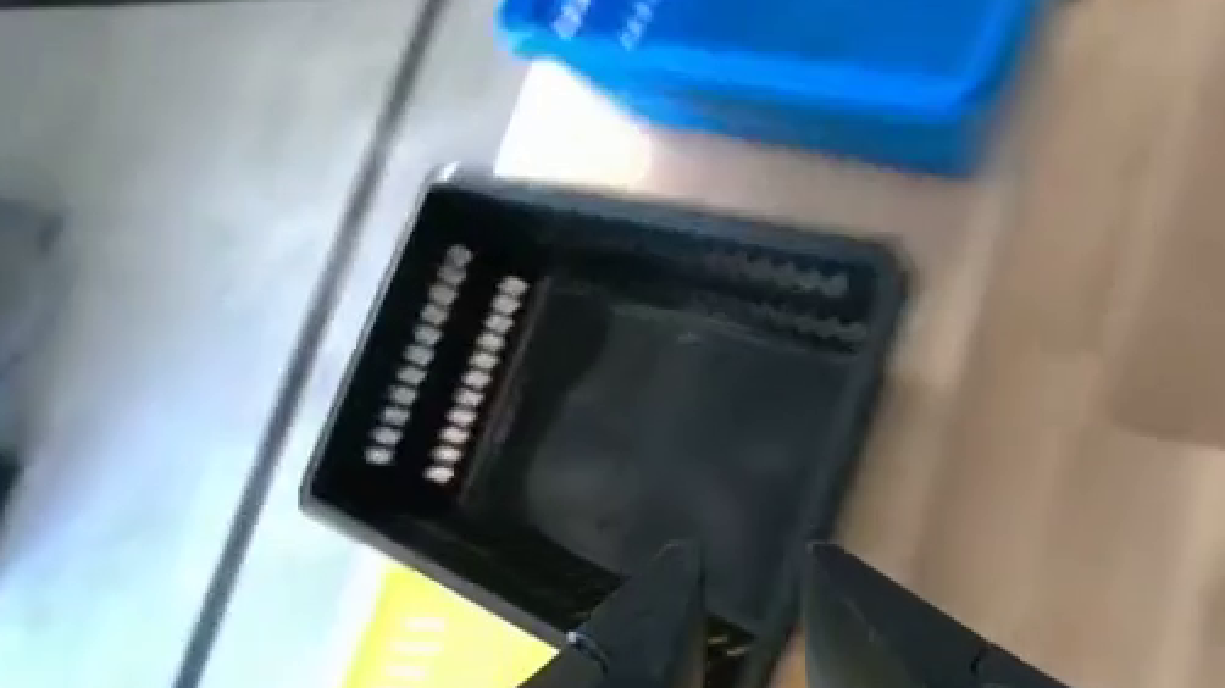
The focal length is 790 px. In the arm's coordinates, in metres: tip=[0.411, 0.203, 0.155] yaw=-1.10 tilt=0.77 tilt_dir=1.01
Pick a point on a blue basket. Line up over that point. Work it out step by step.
Blue basket: at (908, 47)
Spot straight below the gripper: (958, 637)
Error right in the picture ≈ 0.006 m (measured in the arm's xy plane; from this camera angle, the point appears left of the landing spot)
Error up in the picture ≈ 0.210 m
Picture right, in the arm's axes = (cos(yaw), sin(yaw)) = (cos(-1.10), sin(-1.10)) = (0.454, -0.891)
Picture up, in the arm's axes = (-sin(yaw), cos(yaw)) = (0.891, 0.454)
Move = error right * picture right + error up * picture up = 0.006 * (0.454, -0.891) + 0.210 * (0.891, 0.454) = (0.190, 0.090) m
New position = tip + move = (0.411, 0.203) + (0.190, 0.090) = (0.601, 0.293) m
Length of the move = sqrt(0.190^2 + 0.090^2) = 0.210 m
Already lined up (within 0.02 m)? 0.210 >= 0.02, so no
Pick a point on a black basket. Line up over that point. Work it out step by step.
Black basket: at (608, 391)
Spot straight below the gripper: (958, 637)
Error right in the picture ≈ -0.121 m
Error up in the picture ≈ 0.097 m
Picture right, in the arm's axes = (cos(yaw), sin(yaw)) = (cos(-1.10), sin(-1.10)) = (0.454, -0.891)
Picture up, in the arm's axes = (-sin(yaw), cos(yaw)) = (0.891, 0.454)
Move = error right * picture right + error up * picture up = -0.121 * (0.454, -0.891) + 0.097 * (0.891, 0.454) = (0.031, 0.152) m
New position = tip + move = (0.411, 0.203) + (0.031, 0.152) = (0.442, 0.355) m
Length of the move = sqrt(0.031^2 + 0.152^2) = 0.155 m
Already lined up (within 0.02 m)? 0.155 >= 0.02, so no
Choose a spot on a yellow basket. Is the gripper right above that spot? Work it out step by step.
Yellow basket: at (447, 657)
Spot straight below the gripper: (958, 637)
Error right in the picture ≈ -0.190 m
Error up in the picture ≈ -0.004 m
Picture right, in the arm's axes = (cos(yaw), sin(yaw)) = (cos(-1.10), sin(-1.10)) = (0.454, -0.891)
Picture up, in the arm's axes = (-sin(yaw), cos(yaw)) = (0.891, 0.454)
Move = error right * picture right + error up * picture up = -0.190 * (0.454, -0.891) + (-0.004) * (0.891, 0.454) = (-0.090, 0.167) m
New position = tip + move = (0.411, 0.203) + (-0.090, 0.167) = (0.321, 0.370) m
Length of the move = sqrt((-0.090)^2 + 0.167^2) = 0.190 m
Lined up (within 0.02 m)? 0.190 >= 0.02, so no
